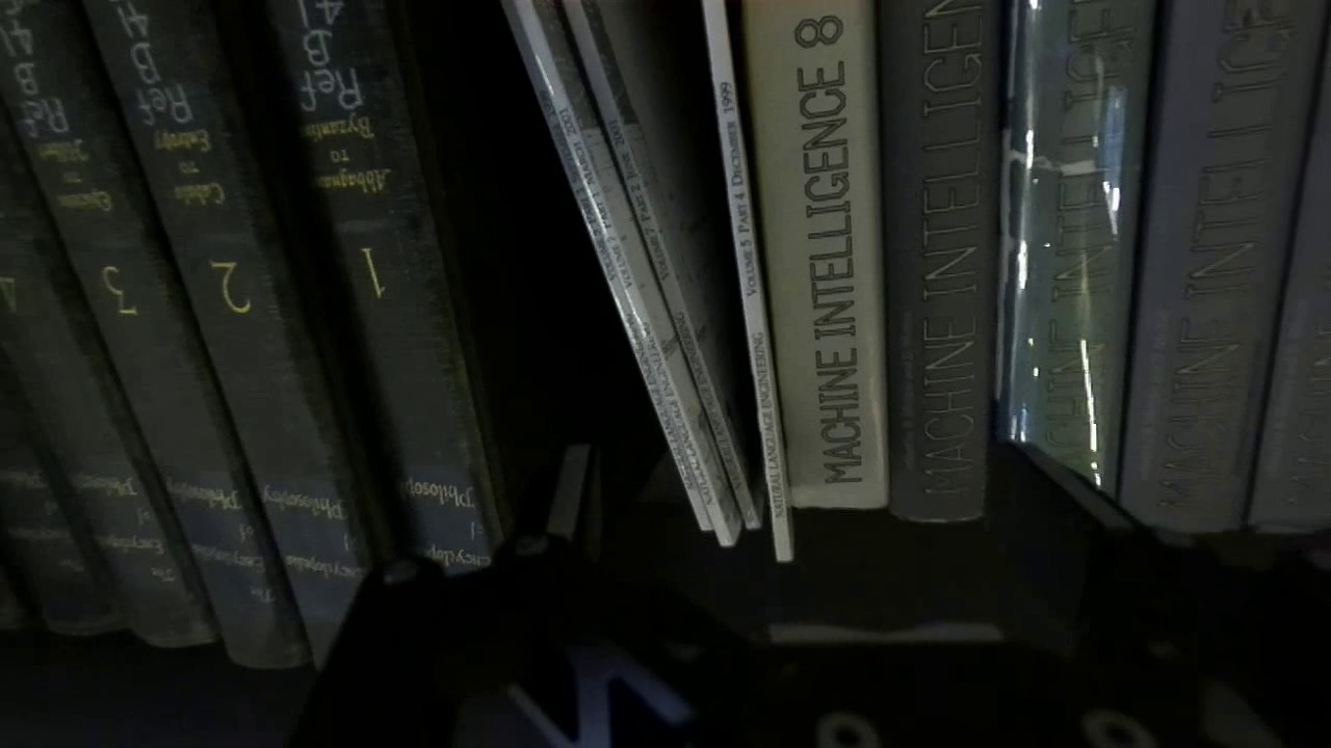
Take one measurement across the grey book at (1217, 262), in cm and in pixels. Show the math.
Physical size ≈ 4.4 cm
Edges: (1141, 255), (1282, 268)
Size in pixels = sqrt((1282 - 1141)^2 + (268 - 255)^2) = 142 px
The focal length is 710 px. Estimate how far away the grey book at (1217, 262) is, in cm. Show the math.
Distance from the camera = focal length * physical size / size in pixels = 710 * 4.4 / 142 = 22.0 cm
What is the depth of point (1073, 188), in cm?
22.8
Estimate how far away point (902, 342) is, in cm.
26.3
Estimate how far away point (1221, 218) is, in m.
0.225
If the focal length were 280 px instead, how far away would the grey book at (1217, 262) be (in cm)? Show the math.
Distance from the camera = focal length * physical size / size in pixels = 280 * 4.4 / 142 = 8.7 cm
